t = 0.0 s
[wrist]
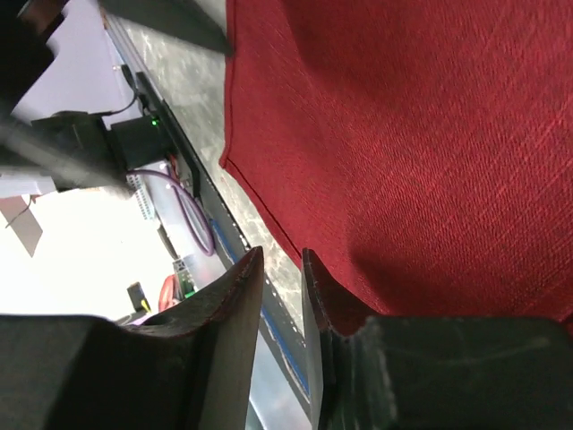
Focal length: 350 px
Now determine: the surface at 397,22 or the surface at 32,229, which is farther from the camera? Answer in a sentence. The surface at 32,229 is the more distant one.
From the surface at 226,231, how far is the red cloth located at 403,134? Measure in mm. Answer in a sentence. I get 314 millimeters.
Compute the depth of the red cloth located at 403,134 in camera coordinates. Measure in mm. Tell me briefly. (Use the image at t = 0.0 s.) Maybe 128 millimeters.
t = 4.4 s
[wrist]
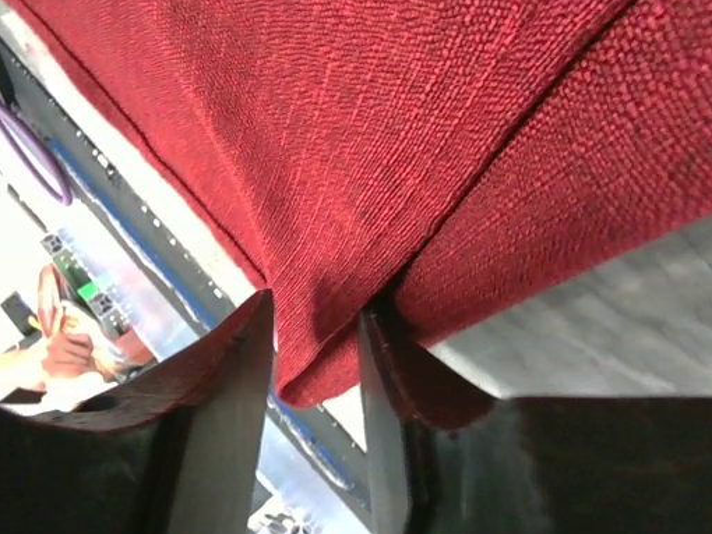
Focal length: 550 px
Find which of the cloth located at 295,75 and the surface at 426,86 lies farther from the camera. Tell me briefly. Looks like the cloth located at 295,75.
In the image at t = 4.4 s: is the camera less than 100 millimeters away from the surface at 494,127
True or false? True
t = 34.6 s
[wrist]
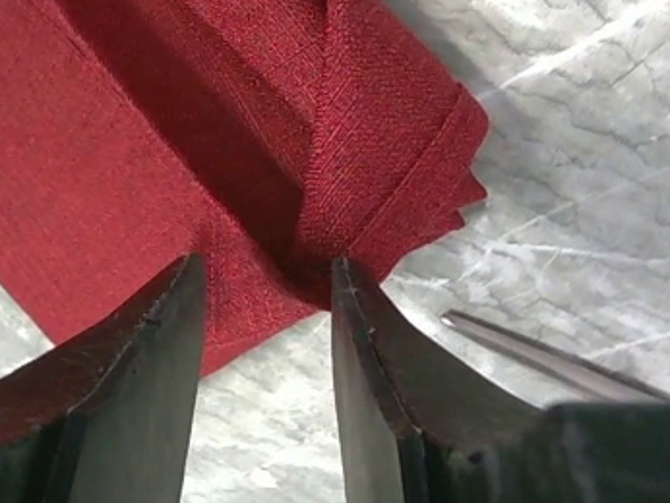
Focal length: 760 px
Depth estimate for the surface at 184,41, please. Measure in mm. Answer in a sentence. It's roughly 192 millimeters from the lens.
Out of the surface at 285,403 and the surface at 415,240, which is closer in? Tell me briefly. Going with the surface at 415,240.
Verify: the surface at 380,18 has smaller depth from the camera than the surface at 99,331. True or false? False
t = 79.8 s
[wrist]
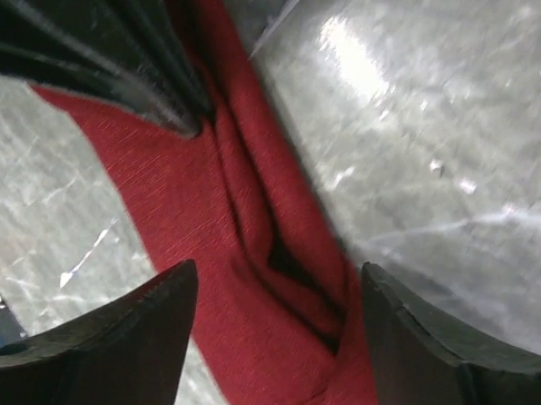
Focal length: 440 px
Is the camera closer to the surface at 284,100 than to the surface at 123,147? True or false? True
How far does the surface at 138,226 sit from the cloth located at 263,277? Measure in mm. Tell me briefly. About 65 millimeters.
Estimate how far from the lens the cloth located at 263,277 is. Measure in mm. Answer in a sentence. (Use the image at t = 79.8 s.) I'd estimate 164 millimeters.
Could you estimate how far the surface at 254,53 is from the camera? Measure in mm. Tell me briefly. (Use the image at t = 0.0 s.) Around 200 millimeters.
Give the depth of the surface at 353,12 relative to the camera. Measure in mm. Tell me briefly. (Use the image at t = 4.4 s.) Around 87 millimeters.
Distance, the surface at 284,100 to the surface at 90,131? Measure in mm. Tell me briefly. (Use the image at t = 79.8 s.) About 93 millimeters, straight-line.
